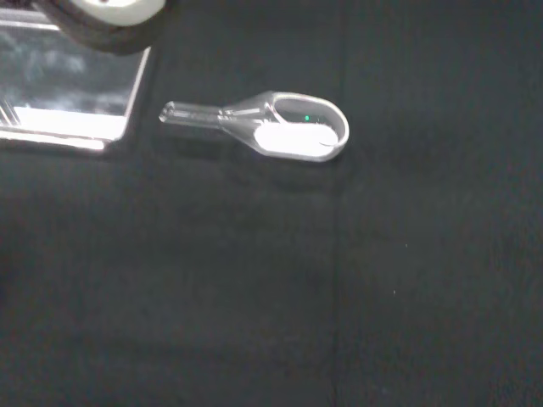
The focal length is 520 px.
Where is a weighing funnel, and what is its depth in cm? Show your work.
Position in the image: (271, 132)
Endpoints: (162, 107), (349, 134)
Size in the image = sqrt((349 - 162)**2 + (134 - 107)**2) = 189 px
True size ~ 11.3 cm
Depth = focal length * true size / size in the image = 520 * 11.3 / 189 = 31.1 cm
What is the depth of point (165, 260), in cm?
26.3
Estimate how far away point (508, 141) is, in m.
0.313
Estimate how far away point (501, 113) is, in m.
0.325
